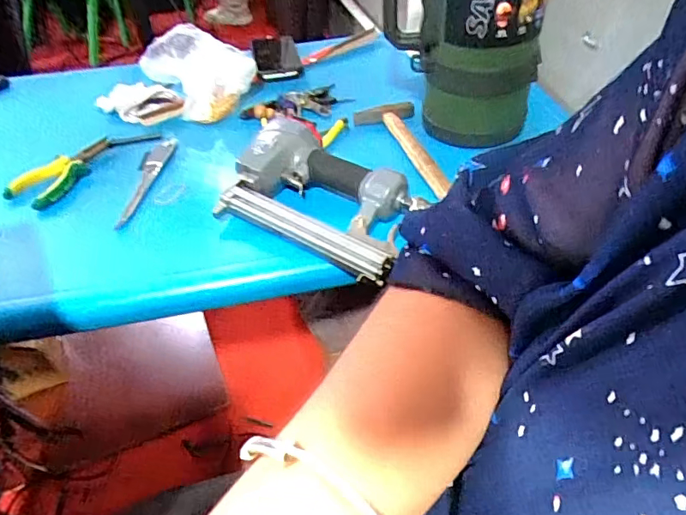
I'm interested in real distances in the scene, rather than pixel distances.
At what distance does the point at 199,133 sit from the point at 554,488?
694 mm

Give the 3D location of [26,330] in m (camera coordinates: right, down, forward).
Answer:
(-0.317, 0.072, 0.479)

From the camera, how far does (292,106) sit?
76.7 cm

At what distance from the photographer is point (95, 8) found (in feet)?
7.91

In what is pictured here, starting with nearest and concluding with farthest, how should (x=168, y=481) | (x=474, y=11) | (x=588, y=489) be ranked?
(x=588, y=489)
(x=474, y=11)
(x=168, y=481)

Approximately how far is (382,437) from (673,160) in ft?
0.44

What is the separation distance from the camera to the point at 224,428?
3.007 ft

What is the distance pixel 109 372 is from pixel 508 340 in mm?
976

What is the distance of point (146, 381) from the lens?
1.00 metres

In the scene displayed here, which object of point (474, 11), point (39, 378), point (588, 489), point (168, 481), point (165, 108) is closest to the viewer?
point (588, 489)

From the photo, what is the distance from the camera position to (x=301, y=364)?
932 millimetres

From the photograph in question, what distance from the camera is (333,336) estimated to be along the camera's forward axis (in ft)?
3.06

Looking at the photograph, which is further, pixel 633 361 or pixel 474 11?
pixel 474 11

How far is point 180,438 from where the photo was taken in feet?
2.98

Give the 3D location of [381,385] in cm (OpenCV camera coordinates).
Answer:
(1.5, 5.2, 19.4)

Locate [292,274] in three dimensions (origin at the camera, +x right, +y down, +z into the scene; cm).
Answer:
(-5.4, 1.8, 51.7)

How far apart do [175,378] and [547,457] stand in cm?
96.2

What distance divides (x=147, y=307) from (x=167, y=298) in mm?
23

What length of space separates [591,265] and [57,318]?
492 mm

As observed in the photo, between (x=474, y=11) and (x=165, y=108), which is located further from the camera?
(x=165, y=108)

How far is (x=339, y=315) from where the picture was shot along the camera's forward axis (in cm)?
91.5

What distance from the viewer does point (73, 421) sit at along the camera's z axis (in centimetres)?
95.1

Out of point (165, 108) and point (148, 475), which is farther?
point (148, 475)
